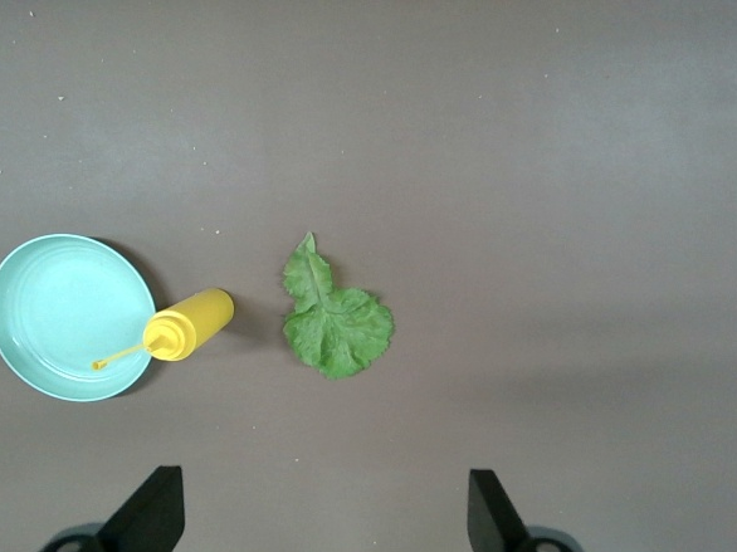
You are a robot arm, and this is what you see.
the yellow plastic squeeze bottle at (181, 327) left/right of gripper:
Left.
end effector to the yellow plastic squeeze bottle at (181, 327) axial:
262mm.
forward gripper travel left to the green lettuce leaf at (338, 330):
403mm.
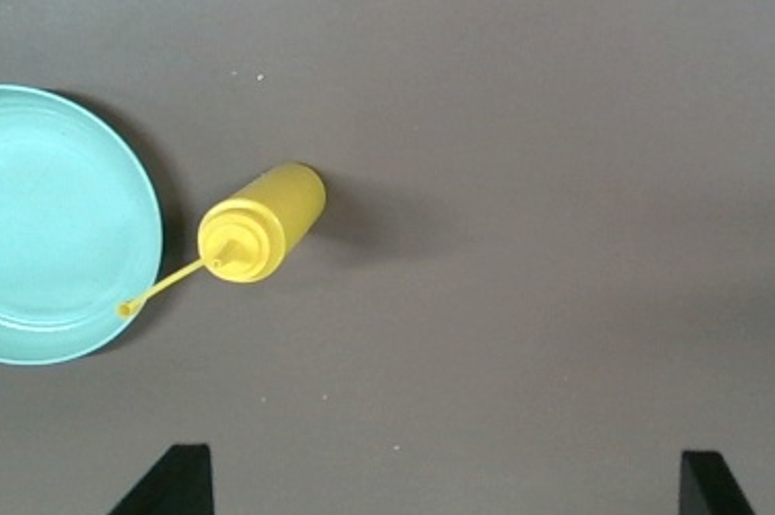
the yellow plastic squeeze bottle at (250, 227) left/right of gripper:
Left.
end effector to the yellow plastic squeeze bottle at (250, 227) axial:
260mm.
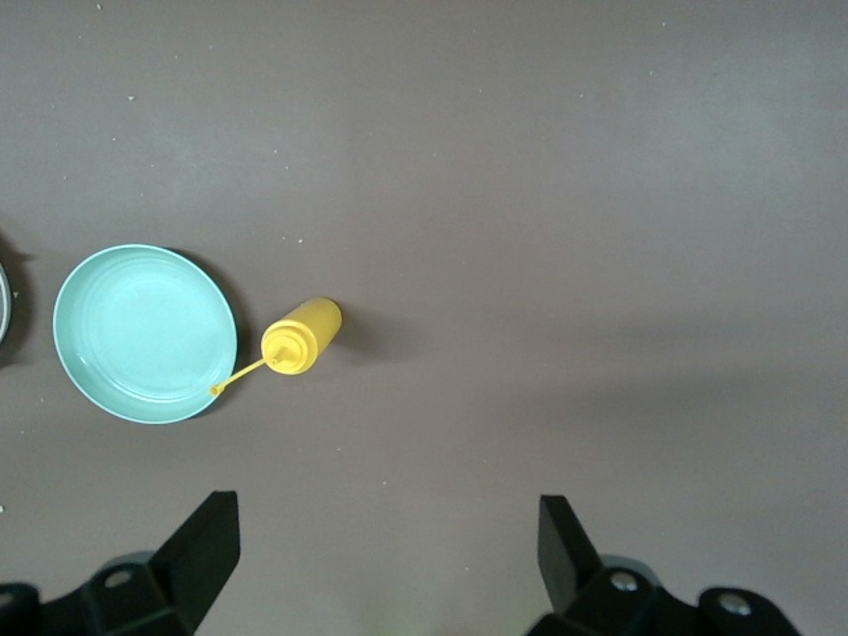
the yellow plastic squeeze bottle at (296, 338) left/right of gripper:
Left.
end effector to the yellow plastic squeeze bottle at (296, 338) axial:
256mm.
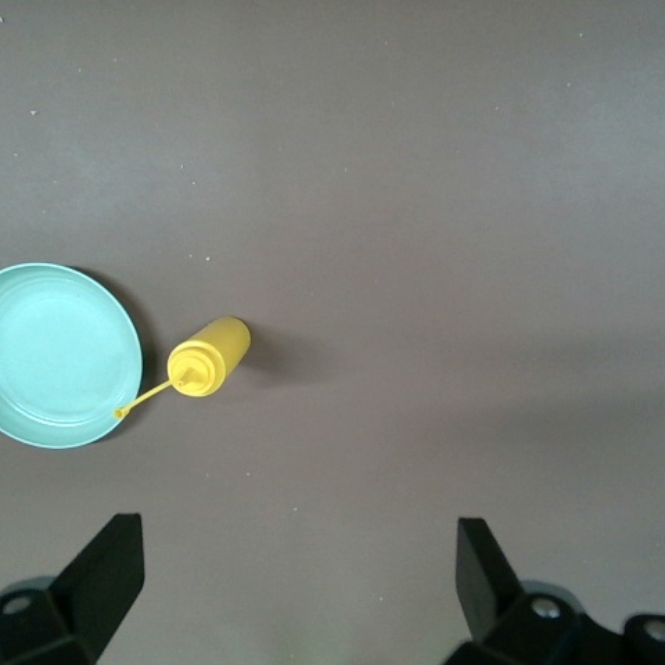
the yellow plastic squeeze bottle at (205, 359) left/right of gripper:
Left.
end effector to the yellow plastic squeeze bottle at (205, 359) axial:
261mm.
